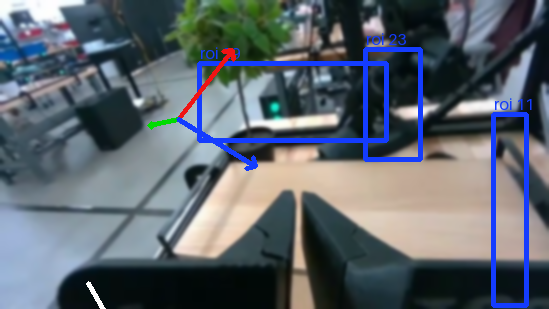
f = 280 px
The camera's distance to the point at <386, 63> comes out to 46.5 cm.
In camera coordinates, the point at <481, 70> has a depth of 59.2 cm.
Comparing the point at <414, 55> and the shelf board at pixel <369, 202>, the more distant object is the point at <414, 55>.
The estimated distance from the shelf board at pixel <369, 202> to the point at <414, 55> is 24.5 cm.
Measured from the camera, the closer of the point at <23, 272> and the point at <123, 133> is the point at <23, 272>.
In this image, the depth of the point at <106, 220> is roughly 214.0 cm.
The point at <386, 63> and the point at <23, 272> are 249.7 cm apart.
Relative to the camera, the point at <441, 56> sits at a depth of 39.5 cm.
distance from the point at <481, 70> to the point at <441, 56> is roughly 28.8 cm
